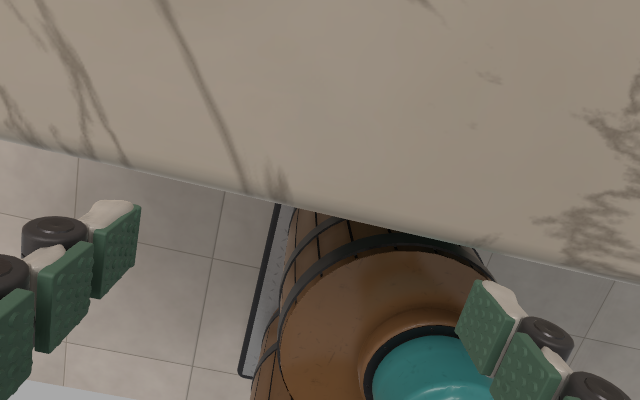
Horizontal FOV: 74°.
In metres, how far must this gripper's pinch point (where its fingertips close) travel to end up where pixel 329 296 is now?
0.467

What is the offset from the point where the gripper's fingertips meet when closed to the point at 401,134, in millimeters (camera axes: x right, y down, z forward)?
(59, -69, 136)

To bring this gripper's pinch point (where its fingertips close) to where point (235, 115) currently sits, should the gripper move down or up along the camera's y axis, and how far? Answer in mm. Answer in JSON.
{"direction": "up", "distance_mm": 81}

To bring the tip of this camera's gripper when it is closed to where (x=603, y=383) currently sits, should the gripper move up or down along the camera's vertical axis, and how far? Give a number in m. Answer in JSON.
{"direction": "down", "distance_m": 0.020}

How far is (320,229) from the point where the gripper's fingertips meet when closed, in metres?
0.568

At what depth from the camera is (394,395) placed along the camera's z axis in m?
0.515

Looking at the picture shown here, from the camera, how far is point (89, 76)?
0.269m

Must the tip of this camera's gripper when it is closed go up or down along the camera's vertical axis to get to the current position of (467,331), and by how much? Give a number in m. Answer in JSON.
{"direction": "down", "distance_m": 0.021}

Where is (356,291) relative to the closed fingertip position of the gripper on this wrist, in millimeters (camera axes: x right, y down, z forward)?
(56, 105, 450)

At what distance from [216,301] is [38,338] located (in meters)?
1.418

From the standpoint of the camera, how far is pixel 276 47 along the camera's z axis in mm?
265

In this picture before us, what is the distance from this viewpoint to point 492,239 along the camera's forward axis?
0.311m

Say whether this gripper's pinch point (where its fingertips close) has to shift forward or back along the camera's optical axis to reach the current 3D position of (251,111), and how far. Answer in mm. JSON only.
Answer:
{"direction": "forward", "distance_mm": 130}

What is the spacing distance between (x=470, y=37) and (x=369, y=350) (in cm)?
45.4

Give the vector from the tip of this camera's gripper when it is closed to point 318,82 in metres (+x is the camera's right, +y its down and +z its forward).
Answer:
(0.003, -0.101, 0.124)

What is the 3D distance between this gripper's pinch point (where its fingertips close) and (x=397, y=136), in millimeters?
163

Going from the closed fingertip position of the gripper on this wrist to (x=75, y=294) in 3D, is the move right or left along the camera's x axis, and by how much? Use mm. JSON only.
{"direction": "left", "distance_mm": 57}

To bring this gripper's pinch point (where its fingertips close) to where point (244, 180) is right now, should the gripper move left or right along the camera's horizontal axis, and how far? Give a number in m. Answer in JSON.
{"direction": "left", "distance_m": 0.048}

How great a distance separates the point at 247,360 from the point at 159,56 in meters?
1.234

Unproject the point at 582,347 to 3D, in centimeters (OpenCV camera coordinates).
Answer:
(95.4, 53.6, 153.1)
